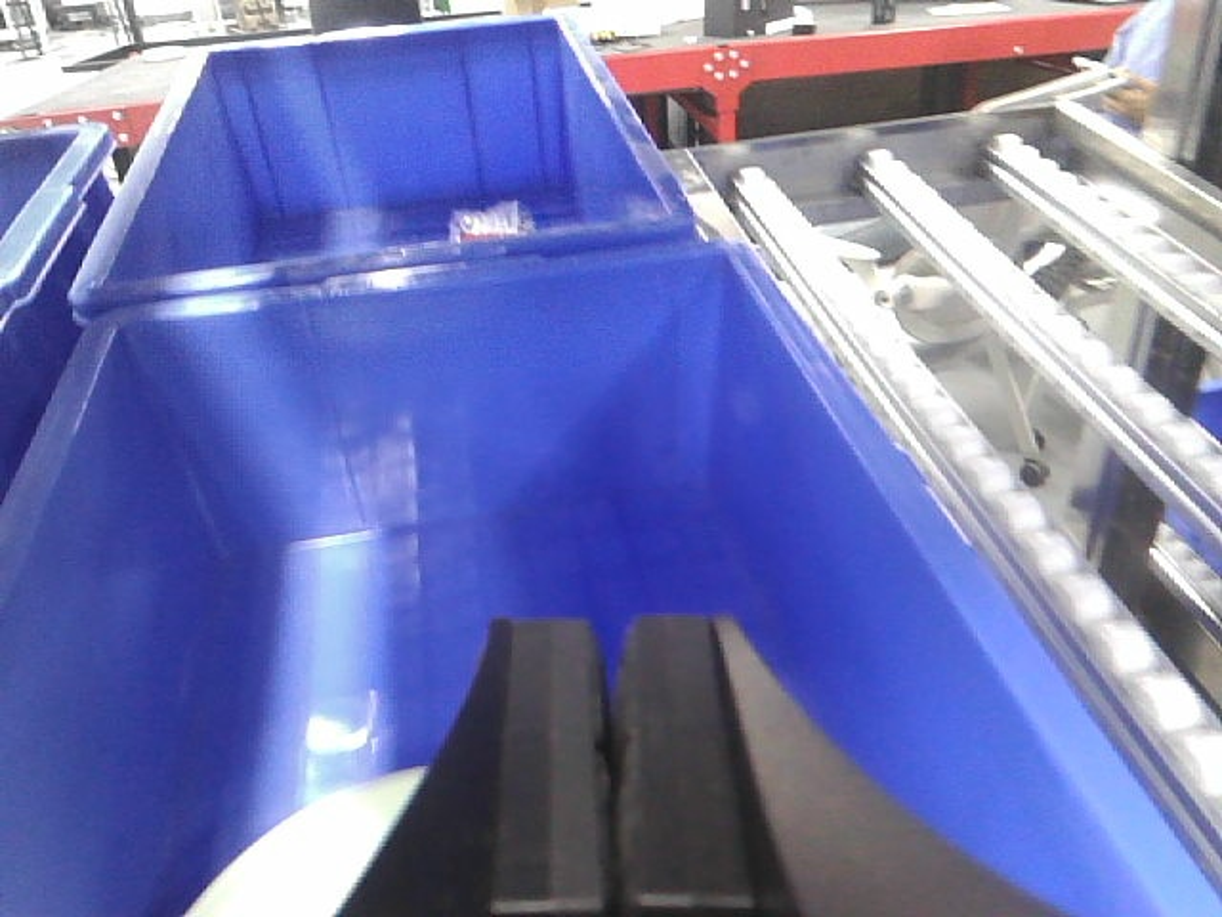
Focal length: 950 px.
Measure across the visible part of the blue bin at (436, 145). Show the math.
True span ≈ 34.4 cm
Opposite edges: (122, 187), (635, 119)
Span in pixels = √((635 - 122)² + (187 - 119)²) = 517 px
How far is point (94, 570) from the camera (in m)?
0.402
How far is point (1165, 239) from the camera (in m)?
0.857
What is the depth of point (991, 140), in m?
1.062
